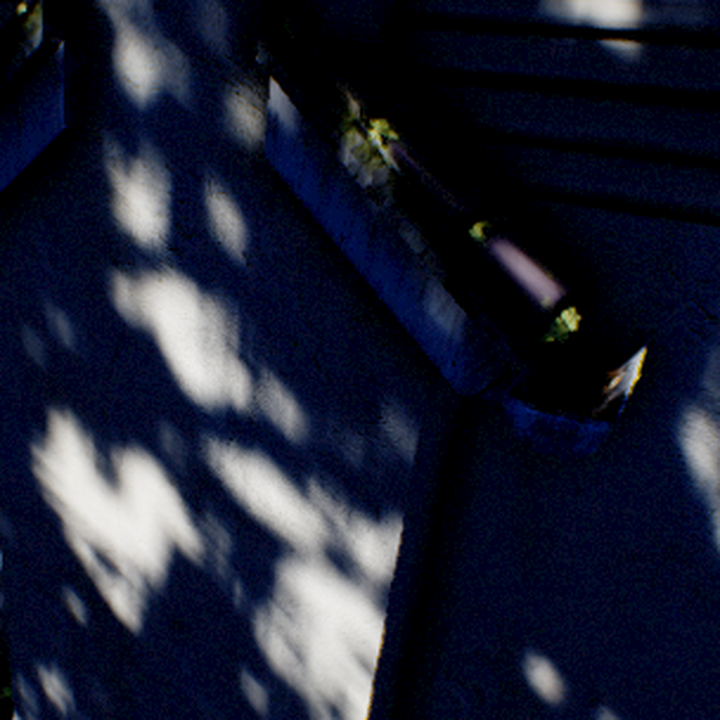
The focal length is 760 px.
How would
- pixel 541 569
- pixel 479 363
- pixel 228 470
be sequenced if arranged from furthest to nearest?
pixel 541 569 → pixel 228 470 → pixel 479 363

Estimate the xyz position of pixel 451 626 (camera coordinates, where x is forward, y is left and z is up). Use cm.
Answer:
(336, -40, -121)

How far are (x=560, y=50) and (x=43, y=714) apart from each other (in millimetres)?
3921

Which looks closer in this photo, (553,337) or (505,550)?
(553,337)

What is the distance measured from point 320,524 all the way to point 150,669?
1.33 metres

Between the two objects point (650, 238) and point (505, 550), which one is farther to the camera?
point (505, 550)

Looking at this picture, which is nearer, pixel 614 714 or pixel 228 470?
pixel 228 470

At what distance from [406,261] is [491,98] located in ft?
2.74

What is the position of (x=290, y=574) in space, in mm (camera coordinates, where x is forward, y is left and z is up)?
(2871, 281, -846)

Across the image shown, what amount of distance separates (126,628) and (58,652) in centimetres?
58

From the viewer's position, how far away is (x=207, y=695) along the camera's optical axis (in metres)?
3.24

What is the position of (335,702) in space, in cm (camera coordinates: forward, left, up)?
(295, 11, -139)

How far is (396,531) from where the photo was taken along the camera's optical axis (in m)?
2.64

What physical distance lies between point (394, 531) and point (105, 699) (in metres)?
2.00

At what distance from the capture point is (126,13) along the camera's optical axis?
8.34 ft

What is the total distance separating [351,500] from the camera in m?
2.68

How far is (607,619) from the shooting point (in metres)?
3.06

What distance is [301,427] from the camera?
2680 mm

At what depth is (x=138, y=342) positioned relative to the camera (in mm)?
2874

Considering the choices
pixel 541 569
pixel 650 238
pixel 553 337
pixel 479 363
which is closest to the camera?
pixel 553 337

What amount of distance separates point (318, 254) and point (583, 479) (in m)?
1.35

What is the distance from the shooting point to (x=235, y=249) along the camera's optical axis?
8.55 ft

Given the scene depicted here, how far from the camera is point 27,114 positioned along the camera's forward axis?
267 cm
